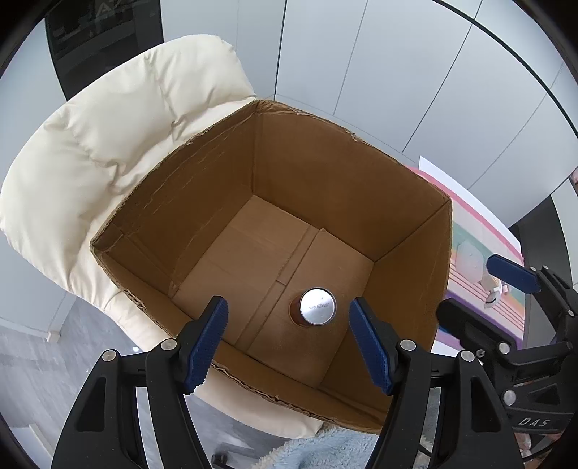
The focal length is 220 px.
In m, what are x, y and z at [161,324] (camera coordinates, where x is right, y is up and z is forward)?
(-0.088, -0.056, 0.131)

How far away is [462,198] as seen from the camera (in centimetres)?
50.0

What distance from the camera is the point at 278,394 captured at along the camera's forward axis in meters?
0.130

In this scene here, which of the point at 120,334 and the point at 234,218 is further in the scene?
the point at 120,334

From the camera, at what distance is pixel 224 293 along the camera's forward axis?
35.4 cm

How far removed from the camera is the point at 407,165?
1162 millimetres

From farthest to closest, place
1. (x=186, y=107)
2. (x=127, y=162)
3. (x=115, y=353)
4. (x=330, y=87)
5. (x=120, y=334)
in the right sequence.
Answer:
(x=330, y=87) > (x=120, y=334) > (x=186, y=107) > (x=127, y=162) > (x=115, y=353)

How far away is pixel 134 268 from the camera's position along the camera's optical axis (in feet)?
0.709

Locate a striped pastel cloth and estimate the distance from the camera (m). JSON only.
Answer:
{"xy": [470, 231], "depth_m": 0.450}

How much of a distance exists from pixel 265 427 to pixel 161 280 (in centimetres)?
24.9

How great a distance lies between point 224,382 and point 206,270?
0.680 ft

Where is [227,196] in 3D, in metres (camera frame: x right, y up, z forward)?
(-0.102, 0.081, 0.365)

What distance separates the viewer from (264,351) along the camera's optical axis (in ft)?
1.051

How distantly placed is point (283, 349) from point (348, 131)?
32.9cm

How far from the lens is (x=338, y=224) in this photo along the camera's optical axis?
0.392 metres

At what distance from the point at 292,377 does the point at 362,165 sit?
12.96 inches

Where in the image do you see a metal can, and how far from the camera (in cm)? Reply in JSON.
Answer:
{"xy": [317, 306], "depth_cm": 30.4}

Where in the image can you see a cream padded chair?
[108,126]

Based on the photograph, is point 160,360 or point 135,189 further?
point 135,189

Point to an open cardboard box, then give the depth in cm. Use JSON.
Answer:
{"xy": [325, 170], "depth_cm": 30.9}

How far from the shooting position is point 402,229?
0.317 meters
